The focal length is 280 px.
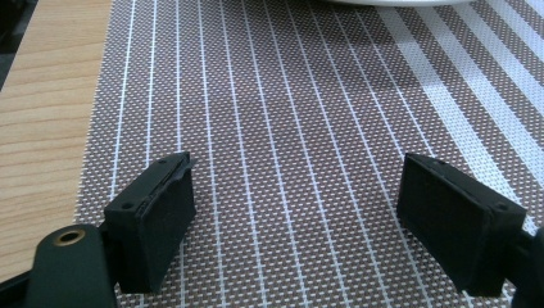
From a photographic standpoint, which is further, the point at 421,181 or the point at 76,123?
the point at 76,123

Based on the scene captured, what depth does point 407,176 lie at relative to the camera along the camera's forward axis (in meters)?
0.085

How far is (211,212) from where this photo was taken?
0.103 metres

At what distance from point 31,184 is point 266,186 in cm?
9.3

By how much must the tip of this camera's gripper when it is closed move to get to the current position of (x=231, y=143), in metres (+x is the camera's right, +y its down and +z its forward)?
(-0.027, -0.011, 0.005)

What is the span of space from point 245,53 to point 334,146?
0.069 meters

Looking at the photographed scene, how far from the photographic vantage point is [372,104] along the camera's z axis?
127 mm

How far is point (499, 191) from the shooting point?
0.348 feet

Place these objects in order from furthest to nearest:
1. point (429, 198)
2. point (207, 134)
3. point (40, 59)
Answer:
point (40, 59) → point (207, 134) → point (429, 198)

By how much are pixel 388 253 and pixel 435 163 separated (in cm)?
3.6

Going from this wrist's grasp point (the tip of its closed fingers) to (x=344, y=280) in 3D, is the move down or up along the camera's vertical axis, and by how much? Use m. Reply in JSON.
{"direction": "down", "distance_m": 0.035}

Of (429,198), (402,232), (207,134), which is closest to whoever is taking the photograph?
(429,198)

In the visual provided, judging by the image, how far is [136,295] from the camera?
0.271ft

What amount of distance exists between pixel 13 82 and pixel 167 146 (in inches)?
3.52

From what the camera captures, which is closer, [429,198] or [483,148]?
[429,198]

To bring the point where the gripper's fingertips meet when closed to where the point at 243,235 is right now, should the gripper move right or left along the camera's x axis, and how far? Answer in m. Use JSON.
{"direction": "left", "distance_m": 0.021}

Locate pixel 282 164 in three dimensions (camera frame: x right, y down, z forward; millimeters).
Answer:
(5, 5, 113)

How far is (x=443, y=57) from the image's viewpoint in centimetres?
14.2

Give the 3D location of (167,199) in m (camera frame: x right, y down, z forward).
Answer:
(-0.027, 0.012, 0.072)

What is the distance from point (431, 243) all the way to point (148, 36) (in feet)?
0.527

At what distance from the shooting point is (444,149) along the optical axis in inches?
4.56

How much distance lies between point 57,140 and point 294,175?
0.103 metres

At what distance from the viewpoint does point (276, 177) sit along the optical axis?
11.0 cm

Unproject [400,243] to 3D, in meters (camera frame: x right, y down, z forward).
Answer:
(0.046, 0.032, 0.097)

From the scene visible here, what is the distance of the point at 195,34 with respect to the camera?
152 millimetres

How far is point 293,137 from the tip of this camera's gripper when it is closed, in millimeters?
15

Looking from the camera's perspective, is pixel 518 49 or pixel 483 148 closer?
pixel 483 148
